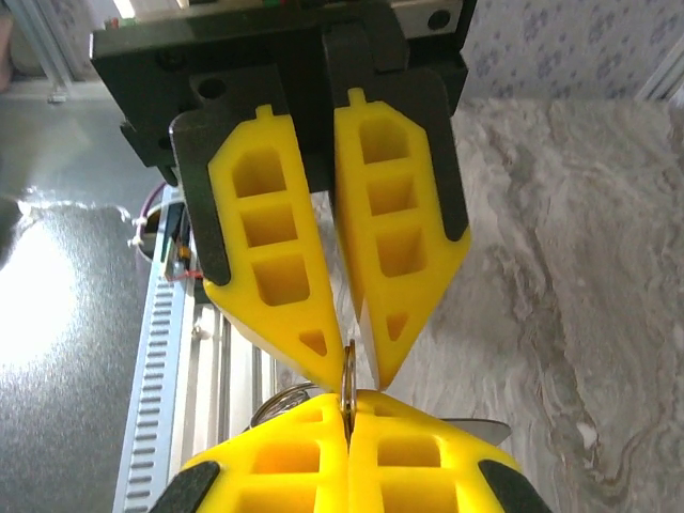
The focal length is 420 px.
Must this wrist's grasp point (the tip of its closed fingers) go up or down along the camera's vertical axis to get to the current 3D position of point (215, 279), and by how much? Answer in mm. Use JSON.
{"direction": "up", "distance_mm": 31}

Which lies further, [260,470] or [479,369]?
[479,369]

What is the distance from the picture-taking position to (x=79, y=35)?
1.925 feet

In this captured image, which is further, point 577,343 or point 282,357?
point 577,343

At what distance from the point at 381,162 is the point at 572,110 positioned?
74.7 centimetres

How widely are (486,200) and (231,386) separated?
0.39 m

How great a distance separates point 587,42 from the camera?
0.69 metres

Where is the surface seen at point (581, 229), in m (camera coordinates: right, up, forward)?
(0.312, 0.036, 0.543)

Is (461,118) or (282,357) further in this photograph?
(461,118)

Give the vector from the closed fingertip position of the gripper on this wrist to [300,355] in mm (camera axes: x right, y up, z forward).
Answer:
(-10, 15, -6)

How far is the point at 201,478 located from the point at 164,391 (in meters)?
0.36

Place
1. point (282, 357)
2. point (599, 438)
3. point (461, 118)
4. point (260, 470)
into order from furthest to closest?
point (461, 118)
point (599, 438)
point (282, 357)
point (260, 470)

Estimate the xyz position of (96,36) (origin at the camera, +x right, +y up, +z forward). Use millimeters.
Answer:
(-54, 48, 91)

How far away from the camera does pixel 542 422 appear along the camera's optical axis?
15.58 inches

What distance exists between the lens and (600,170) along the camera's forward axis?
2.014ft

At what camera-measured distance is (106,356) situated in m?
0.40

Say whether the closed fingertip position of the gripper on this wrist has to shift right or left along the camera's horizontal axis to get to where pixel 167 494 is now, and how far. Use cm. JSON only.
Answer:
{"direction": "left", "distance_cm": 2.5}

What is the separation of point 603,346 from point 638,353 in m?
0.04

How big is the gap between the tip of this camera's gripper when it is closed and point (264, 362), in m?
0.33

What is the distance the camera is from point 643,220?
22.14 inches

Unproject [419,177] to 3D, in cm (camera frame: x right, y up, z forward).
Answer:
(1.7, 1.7, 9.1)

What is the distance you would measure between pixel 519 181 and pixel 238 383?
456 mm

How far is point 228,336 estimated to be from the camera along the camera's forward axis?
0.42 m

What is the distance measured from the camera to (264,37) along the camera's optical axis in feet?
0.31

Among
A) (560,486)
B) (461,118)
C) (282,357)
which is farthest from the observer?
(461,118)

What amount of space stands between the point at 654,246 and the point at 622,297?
0.362ft

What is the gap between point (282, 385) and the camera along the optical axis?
1.298 feet
